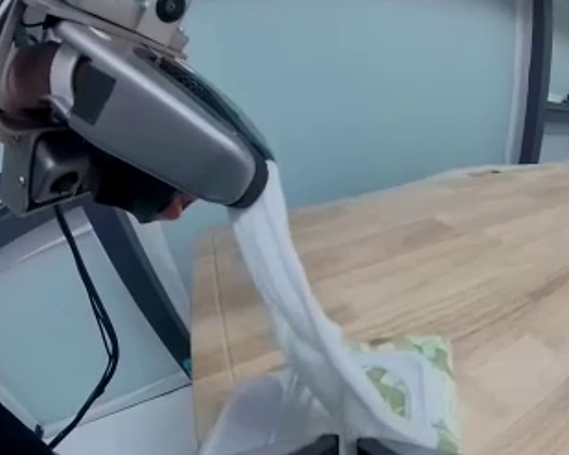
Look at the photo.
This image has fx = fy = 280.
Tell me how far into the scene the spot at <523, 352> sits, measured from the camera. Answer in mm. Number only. 162
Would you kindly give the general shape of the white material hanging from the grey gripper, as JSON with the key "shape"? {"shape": "long strip"}
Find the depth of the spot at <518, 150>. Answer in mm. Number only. 1117
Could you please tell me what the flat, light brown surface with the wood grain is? It is a wooden tabletop.
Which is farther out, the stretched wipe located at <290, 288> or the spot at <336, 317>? spot at <336, 317>
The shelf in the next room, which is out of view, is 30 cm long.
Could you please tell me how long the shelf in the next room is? 30 cm
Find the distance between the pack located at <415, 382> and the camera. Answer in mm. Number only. 107
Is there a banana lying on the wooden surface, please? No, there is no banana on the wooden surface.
